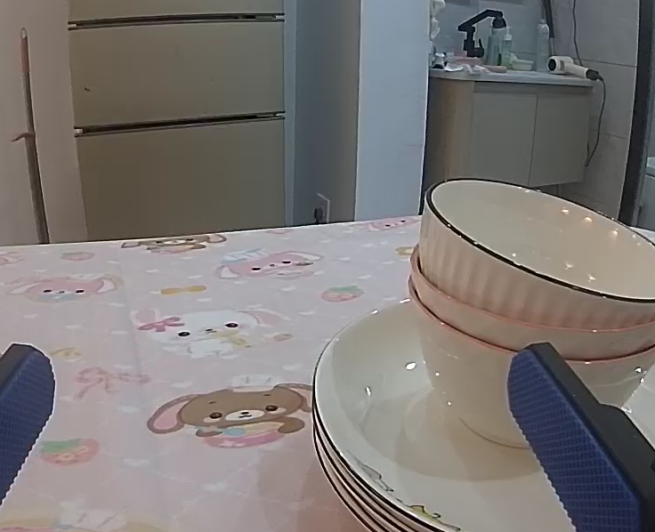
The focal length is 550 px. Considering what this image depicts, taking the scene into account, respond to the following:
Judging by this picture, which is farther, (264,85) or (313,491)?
(264,85)

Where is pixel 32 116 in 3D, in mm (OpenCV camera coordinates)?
(-802, -388, 1293)

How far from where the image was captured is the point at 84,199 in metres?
1.198

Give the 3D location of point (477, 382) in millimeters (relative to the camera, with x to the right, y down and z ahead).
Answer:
(55, 44, 194)

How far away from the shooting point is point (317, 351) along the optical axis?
1.140ft

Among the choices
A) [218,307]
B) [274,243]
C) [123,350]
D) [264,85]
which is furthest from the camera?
[264,85]

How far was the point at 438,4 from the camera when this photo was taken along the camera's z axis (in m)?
1.526

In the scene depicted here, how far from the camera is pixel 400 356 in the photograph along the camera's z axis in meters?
0.297

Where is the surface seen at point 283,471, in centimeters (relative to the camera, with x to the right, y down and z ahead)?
(-1.9, 9.8, 24.6)

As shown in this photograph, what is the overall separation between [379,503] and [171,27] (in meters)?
1.203

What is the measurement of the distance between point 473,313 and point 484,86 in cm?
163.3

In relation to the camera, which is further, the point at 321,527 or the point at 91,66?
the point at 91,66

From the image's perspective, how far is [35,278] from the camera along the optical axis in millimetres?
417

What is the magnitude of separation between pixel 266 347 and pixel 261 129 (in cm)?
105.1

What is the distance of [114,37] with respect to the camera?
1.084 metres

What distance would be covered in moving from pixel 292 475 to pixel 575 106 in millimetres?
2034

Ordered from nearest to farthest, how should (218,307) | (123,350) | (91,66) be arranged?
(123,350) < (218,307) < (91,66)

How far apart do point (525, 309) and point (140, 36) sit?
46.50 inches

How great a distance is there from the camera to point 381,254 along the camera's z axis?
500 mm

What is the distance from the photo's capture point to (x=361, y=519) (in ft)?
0.592

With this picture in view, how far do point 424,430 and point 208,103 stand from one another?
3.718 feet

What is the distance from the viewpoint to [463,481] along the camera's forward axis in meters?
0.220
